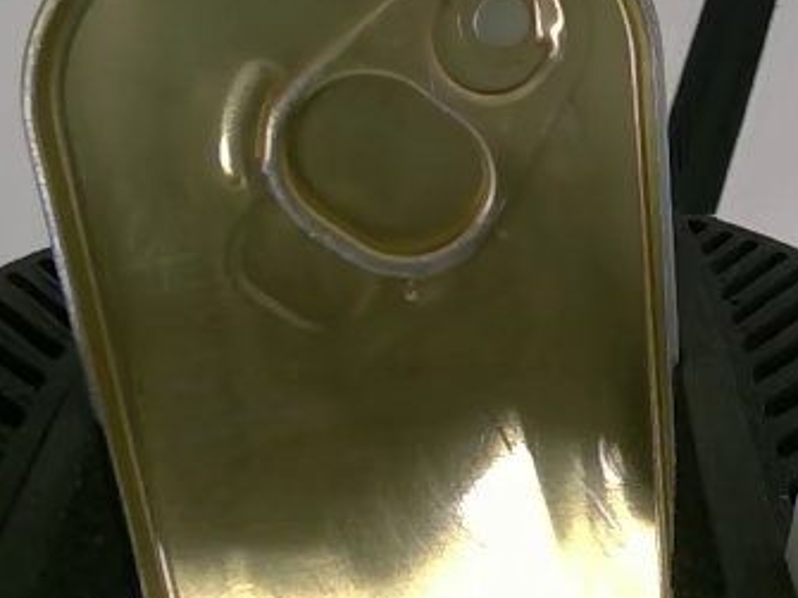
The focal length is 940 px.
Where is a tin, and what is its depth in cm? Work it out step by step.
Position in the image: (420, 520)
Opposite edges: (77, 333), (671, 302)
Apparent size = sqrt((671 - 77)^2 + (333 - 302)^2) = 595 px
Actual size ≈ 5.5 cm
Depth = focal length * actual size / apparent size = 940 * 5.5 / 595 = 8.7 cm
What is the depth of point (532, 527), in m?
0.092
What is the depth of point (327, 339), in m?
0.087
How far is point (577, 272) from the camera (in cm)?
8.9
